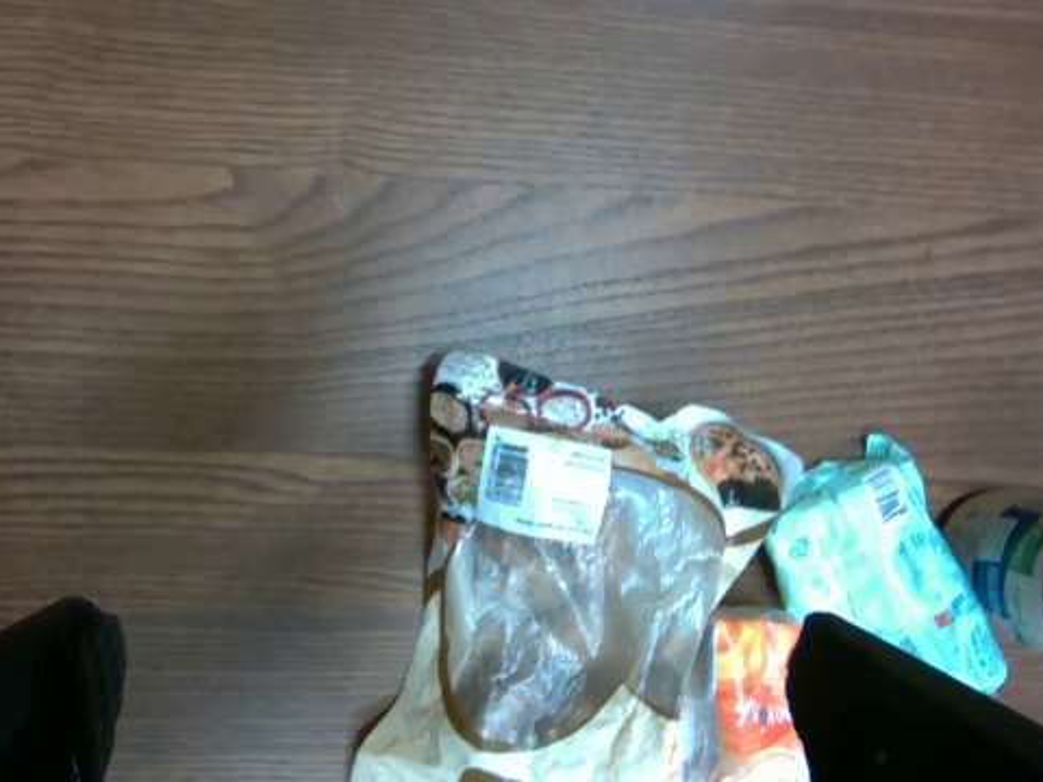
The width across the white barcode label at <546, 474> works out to 47 mm.
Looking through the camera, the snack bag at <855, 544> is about 312 mm away.
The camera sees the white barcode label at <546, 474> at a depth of 271 mm.
